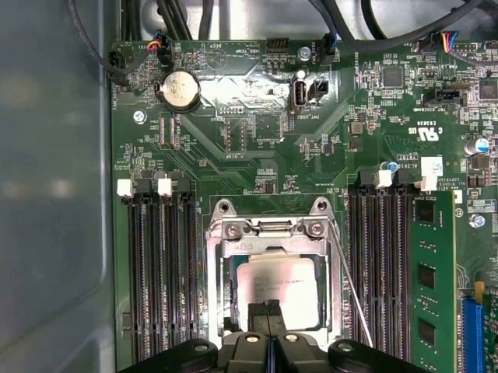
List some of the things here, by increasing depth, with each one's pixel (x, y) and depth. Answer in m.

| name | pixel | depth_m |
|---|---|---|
| black cable | [137, 62] | 0.160 |
| black cable | [454, 54] | 0.163 |
| black USB port | [299, 87] | 0.164 |
| black cable | [370, 49] | 0.170 |
| black RAM slot | [152, 223] | 0.171 |
| black RAM slot | [140, 352] | 0.171 |
| black RAM slot | [171, 270] | 0.172 |
| cylindrical capacitor | [477, 145] | 0.172 |
| black RAM slot | [188, 228] | 0.172 |
| blue connector slot | [472, 311] | 0.173 |
| green motherboard | [240, 169] | 0.176 |
| black cable | [371, 22] | 0.183 |
| black cable | [166, 12] | 0.184 |
| black cable | [181, 29] | 0.186 |
| black cable | [124, 12] | 0.188 |
| black cable | [135, 28] | 0.188 |
| black cable | [203, 34] | 0.189 |

